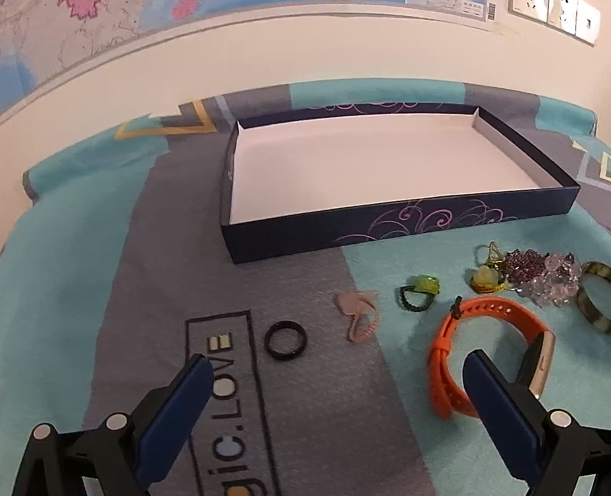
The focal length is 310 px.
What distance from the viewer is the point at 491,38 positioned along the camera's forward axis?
328mm

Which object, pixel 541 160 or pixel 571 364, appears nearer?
pixel 571 364

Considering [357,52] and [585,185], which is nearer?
[585,185]

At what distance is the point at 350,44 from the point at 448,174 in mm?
226

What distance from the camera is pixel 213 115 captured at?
0.358m

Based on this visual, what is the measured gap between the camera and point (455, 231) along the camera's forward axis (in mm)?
203

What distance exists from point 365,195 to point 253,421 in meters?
0.180

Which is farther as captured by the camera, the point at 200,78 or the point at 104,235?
the point at 200,78

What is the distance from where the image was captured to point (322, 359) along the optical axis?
0.481 feet

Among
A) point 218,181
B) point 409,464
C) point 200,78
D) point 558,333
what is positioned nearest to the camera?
point 409,464

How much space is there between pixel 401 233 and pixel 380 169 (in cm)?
8.8

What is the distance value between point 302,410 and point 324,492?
40 mm

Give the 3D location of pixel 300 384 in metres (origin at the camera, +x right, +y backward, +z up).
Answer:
(-0.003, -0.138, -0.065)

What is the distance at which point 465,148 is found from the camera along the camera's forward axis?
0.295m

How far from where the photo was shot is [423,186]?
0.799 feet

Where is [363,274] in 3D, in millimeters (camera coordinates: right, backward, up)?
(35, -184, -16)

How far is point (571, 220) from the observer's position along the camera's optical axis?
20.4 centimetres

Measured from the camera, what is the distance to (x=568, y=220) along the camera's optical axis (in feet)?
0.667

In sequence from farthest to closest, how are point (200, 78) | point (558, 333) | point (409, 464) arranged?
point (200, 78) > point (558, 333) > point (409, 464)

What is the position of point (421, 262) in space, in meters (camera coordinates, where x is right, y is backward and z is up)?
(0.073, -0.186, -0.009)

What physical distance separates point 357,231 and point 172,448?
0.159 metres

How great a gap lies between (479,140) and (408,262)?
9.24 inches

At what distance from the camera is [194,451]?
4.50 inches
